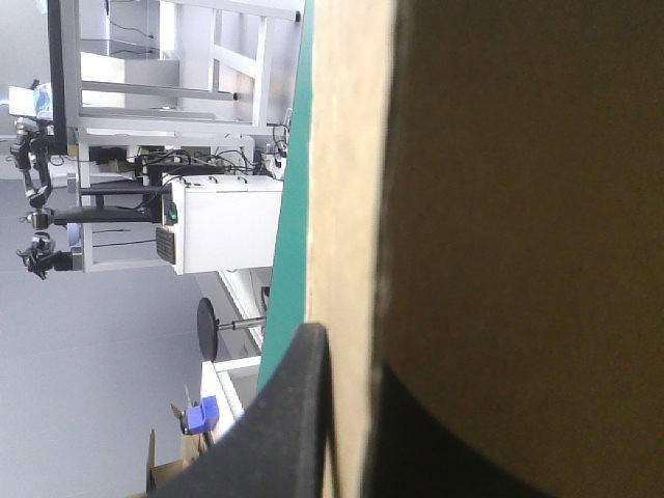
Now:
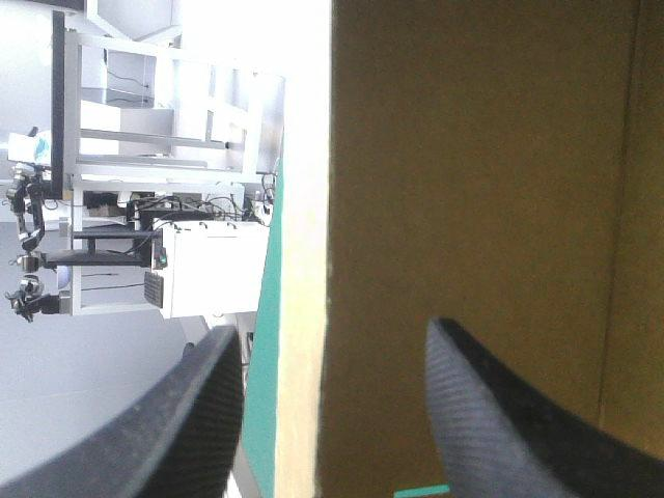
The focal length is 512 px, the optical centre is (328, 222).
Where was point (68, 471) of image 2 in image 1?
on the gripper
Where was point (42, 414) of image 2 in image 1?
[60, 368]
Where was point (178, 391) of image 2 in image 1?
on the gripper
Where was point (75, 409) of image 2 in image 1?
[92, 363]
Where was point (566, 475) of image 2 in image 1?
on the gripper
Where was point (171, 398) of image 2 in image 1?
on the gripper
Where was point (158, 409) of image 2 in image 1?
on the gripper
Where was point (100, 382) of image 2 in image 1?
[116, 337]
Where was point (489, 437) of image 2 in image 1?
on the gripper
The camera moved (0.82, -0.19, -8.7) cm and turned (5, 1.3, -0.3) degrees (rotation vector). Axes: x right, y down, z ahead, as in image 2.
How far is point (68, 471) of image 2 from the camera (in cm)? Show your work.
Same point in image 1: it moves with the camera, so can't triangulate
Depth by eye ≈ 6.5 cm
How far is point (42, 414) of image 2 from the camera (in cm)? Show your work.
Same point in image 1: (60, 368)
Lens distortion: small
Corrected for the turn = (60, 368) rotated by (-5, -1.3, 0.3) degrees = (36, 418)
Shift in x = 36 − 42 = -6 px, too small to triangulate
Depth by eye ≈ 344.3 cm
